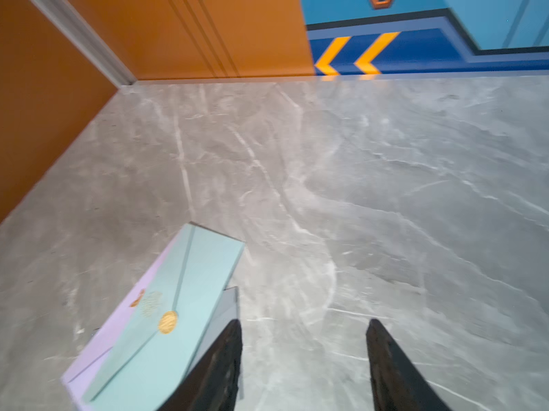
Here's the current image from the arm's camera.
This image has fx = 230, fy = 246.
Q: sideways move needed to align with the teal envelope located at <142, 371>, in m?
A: About 0.196 meters to the left.
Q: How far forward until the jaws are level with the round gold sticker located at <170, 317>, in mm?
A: Something like 141 millimeters.
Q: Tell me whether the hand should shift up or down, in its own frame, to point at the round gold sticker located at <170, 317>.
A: Move the gripper down.
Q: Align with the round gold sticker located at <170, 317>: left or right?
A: Should be left.
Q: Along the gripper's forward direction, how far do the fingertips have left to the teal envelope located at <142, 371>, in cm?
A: Around 9.8 centimeters to go.
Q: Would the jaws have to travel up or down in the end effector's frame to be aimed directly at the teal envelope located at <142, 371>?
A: Go down.
